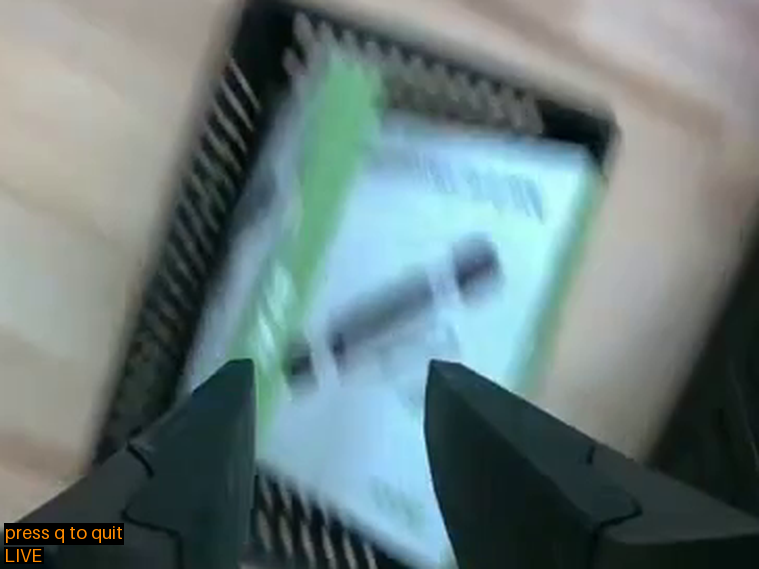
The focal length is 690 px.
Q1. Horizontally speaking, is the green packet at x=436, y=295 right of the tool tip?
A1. Yep

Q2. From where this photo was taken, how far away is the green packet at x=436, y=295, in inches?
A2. Maybe 7.1in.

